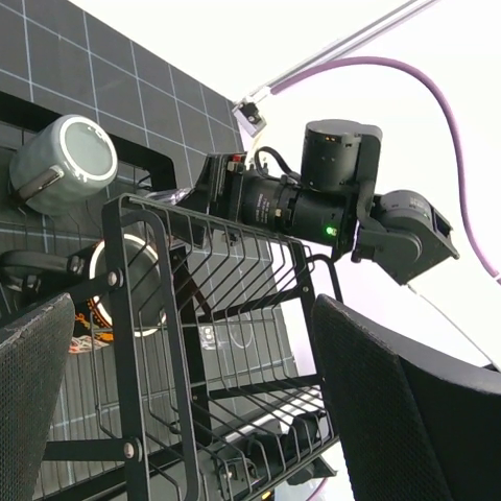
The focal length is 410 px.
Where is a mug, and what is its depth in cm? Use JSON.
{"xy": [67, 164], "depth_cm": 40.4}
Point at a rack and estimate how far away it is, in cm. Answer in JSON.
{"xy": [198, 371], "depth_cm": 61.7}
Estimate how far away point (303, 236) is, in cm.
41.3
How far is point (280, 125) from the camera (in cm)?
101.9
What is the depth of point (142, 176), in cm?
66.5
